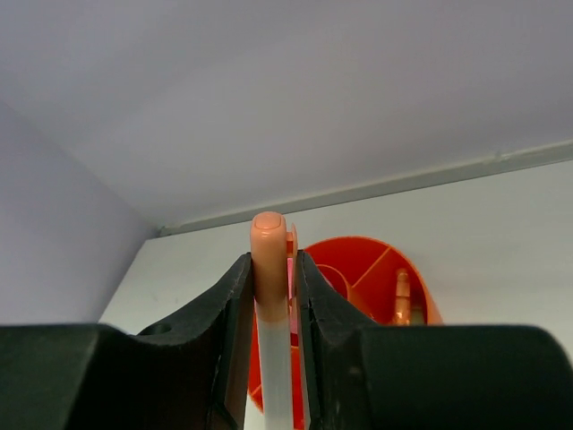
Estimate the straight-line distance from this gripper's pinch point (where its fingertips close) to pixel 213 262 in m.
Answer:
0.404

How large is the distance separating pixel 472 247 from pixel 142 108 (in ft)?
1.428

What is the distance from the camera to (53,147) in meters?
0.598

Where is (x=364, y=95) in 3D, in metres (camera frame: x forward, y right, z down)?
(0.385, 0.084, -0.133)

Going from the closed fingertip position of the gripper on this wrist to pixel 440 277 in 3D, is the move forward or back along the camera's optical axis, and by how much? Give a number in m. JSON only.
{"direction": "forward", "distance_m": 0.180}

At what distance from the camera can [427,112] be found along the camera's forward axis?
0.383 metres

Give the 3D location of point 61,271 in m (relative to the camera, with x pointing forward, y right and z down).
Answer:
(0.582, -0.377, 0.090)

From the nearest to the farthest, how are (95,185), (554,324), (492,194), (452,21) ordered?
(554,324) < (452,21) < (492,194) < (95,185)

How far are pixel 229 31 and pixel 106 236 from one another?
462 millimetres

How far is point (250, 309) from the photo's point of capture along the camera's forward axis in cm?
11.7

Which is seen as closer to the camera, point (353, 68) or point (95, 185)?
point (353, 68)

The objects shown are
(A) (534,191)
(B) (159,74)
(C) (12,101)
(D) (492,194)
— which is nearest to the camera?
(A) (534,191)

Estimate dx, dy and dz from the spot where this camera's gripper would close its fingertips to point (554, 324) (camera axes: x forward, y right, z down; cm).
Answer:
(10.8, 20.1, 6.0)

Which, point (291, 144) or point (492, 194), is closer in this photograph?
point (492, 194)

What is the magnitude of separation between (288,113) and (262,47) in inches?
3.24

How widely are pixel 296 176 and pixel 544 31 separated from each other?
12.25 inches

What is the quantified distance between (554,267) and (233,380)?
303 millimetres

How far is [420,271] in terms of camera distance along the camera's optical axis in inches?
13.55

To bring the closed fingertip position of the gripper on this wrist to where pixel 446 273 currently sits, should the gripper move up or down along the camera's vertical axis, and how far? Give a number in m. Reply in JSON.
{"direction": "down", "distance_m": 0.033}

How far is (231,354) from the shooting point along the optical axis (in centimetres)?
8.2

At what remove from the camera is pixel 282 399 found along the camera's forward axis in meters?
0.170

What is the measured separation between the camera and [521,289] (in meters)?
0.285

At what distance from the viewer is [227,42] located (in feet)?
1.226

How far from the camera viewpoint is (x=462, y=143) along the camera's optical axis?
1.318ft

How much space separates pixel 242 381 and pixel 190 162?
0.482 meters

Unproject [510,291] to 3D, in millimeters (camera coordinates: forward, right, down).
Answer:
(288, 183, 61)

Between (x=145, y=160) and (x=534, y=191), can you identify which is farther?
(x=145, y=160)
